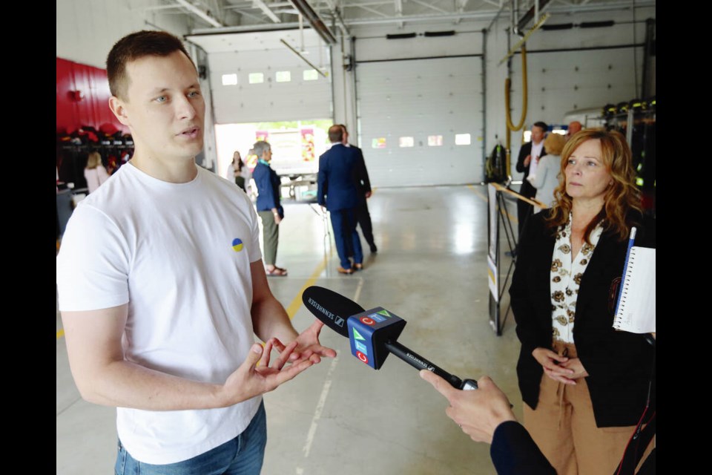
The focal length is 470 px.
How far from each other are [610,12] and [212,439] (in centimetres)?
1973

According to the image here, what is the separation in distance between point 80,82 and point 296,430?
1241cm

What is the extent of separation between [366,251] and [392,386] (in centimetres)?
464

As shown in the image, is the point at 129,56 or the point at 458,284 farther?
the point at 458,284

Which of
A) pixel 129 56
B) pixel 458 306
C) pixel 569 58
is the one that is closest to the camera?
pixel 129 56

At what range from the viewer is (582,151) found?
2.25 m

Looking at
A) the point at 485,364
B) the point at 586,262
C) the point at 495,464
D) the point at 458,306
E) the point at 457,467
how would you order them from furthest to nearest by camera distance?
1. the point at 458,306
2. the point at 485,364
3. the point at 457,467
4. the point at 586,262
5. the point at 495,464

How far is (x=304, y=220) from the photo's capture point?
1196 cm

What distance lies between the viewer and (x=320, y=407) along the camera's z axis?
353 cm

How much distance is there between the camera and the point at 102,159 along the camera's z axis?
39.9 ft

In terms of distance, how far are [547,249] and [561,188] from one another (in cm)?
36

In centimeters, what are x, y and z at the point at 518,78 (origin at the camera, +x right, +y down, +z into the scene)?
(592, -579, 1705)

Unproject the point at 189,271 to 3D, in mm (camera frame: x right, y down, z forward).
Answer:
(-476, 96, 1338)

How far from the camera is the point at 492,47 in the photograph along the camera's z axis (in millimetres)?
17141

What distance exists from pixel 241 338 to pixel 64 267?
1.83ft

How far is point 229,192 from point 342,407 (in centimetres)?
240

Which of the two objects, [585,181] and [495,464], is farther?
[585,181]

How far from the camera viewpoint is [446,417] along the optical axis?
11.1ft

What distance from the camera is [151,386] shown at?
1184mm

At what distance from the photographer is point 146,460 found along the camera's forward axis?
137 centimetres

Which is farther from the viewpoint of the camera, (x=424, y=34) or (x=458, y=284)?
(x=424, y=34)

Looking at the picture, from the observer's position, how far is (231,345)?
1452 millimetres

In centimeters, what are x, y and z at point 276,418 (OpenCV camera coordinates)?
(-58, 132, 343)
